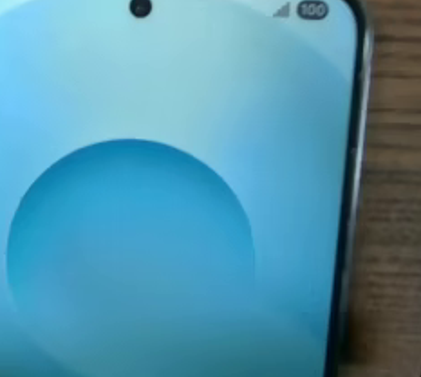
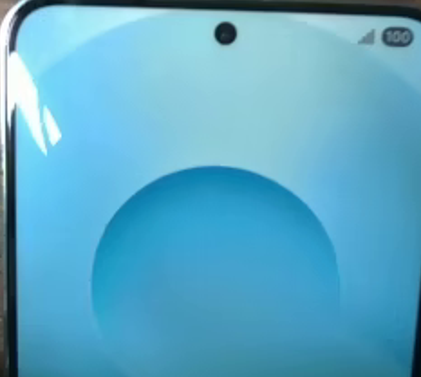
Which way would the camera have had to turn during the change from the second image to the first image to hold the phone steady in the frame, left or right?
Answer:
left
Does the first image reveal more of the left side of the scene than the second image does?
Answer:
no
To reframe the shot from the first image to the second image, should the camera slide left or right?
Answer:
left
